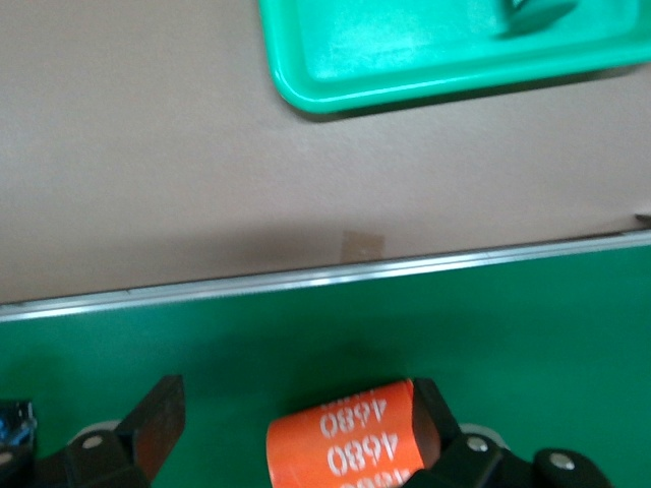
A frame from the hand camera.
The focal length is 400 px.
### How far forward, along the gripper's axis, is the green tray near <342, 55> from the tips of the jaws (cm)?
10.8 centimetres

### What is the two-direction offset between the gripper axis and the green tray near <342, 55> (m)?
Right: 0.021 metres and up: 0.171 metres

